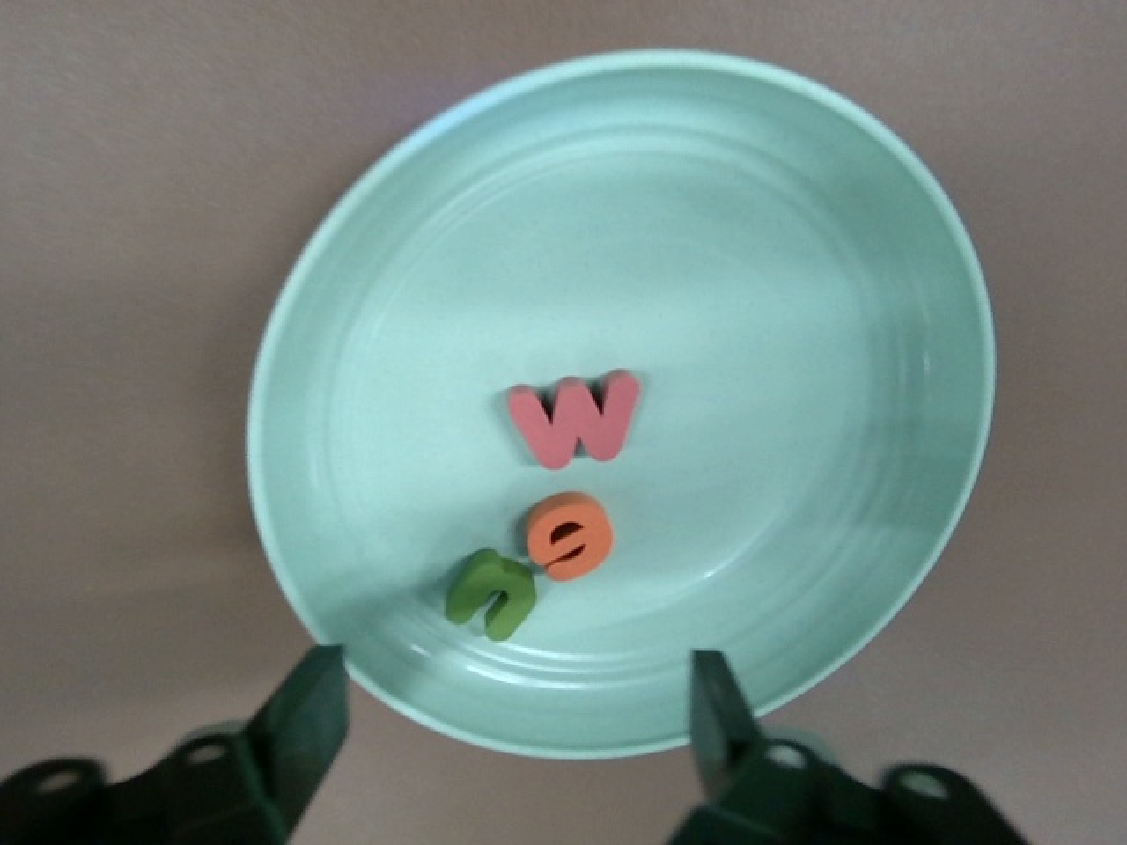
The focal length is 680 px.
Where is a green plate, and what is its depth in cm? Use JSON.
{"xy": [846, 266], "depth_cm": 18.4}
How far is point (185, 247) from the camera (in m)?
0.16
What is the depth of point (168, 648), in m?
0.20
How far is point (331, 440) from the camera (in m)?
0.18
